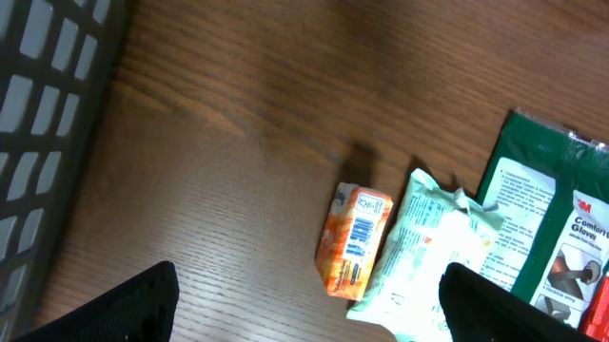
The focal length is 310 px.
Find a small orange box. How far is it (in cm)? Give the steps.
Pixel: (360, 209)
Opposite edges: (333, 296), (367, 188)
Span in pixels = √((367 - 333)² + (296 - 188)²) = 113 px
Physical span ≈ 7.5 cm
Depth = focal length × physical span / span in pixels = 310 × 7.5 / 113 = 20.6 cm
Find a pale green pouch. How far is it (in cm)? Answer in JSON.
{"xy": [444, 232], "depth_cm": 23.4}
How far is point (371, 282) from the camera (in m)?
0.243
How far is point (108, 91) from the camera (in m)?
0.234
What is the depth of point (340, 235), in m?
0.209
